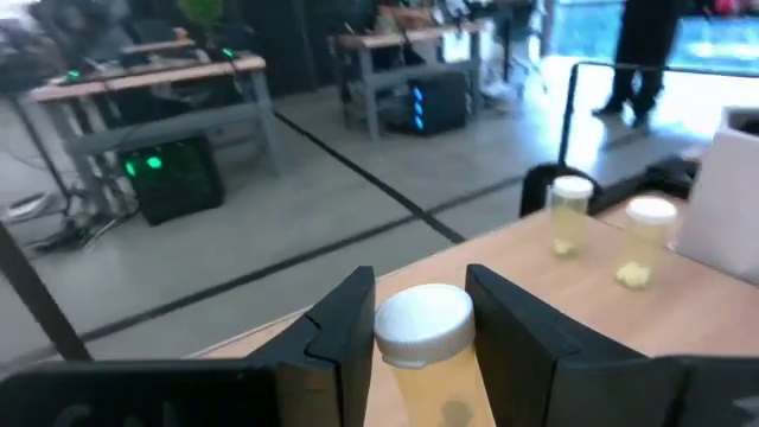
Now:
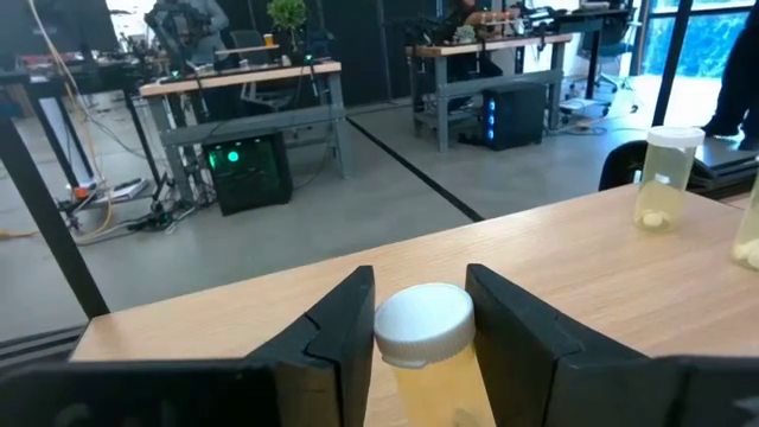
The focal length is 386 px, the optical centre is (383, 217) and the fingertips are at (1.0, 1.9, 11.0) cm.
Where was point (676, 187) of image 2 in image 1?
[578, 212]
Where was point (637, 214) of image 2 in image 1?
[551, 242]
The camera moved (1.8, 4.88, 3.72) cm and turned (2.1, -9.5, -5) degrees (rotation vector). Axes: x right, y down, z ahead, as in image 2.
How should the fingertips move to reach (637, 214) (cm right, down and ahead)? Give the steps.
In image 1: (551, 242)
Lens distortion: small
Without the rotation = (551, 242) rotated by (-2.1, 9.5, 5) degrees = (631, 278)
Shift in y = 278 - 214 = 64 px
Pixels from centre = 278 - 217 = 61 px
Depth = (focal length * move down - pixels from centre * move ahead) / shift = (386 * 4.88 - 61 * 3.72) / 64 = (1883.68 - 226.92) / 64 = 1656.76 / 64 = 25.9 cm
Right of the camera ≈ 17.3 cm
Down from the camera ≈ -0.2 cm
Offset = (right, down, depth) - fingertips = (17.3, -0.2, 25.9) - (1.0, 1.9, 11.0) = (16.3, -2.1, 14.9) cm
Between the fingers? no
